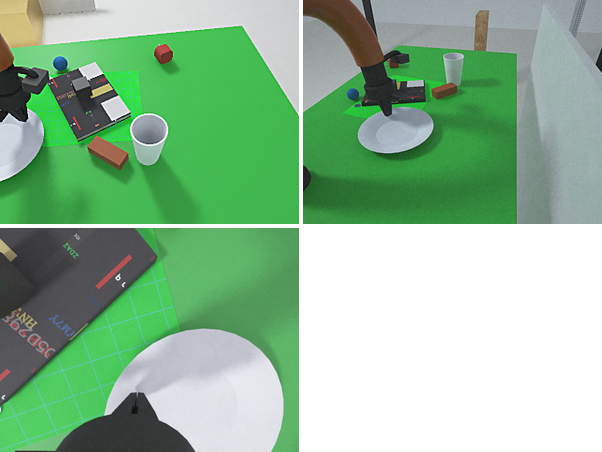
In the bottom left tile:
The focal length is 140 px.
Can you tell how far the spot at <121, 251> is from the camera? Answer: About 13.0 centimeters.
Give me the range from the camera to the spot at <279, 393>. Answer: About 16.0 centimeters.
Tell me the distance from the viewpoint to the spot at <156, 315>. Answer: About 15.4 centimeters.
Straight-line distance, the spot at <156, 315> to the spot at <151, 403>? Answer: About 9.9 centimeters.
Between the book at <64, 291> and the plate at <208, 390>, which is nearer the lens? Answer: The book.
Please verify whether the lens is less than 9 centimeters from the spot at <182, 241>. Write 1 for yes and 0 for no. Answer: 0
